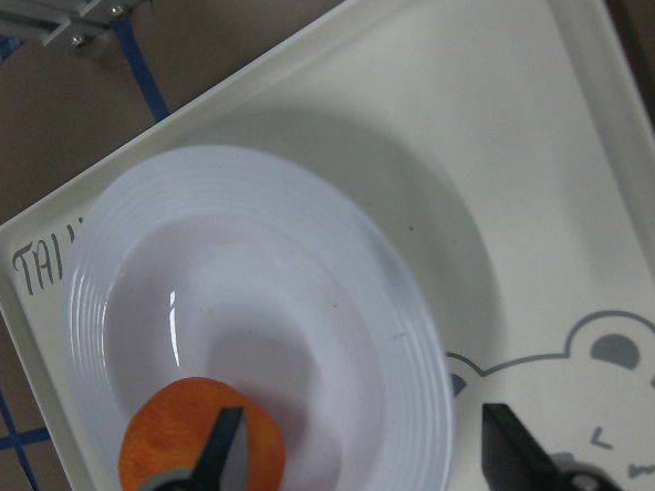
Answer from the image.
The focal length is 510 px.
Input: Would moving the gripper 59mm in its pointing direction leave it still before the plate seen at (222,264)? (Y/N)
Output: Y
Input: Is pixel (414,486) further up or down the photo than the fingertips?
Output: down
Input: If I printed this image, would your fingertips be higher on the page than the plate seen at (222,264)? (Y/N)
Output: N
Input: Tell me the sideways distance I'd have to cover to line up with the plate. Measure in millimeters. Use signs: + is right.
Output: -65
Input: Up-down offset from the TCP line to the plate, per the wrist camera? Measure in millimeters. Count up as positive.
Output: 34
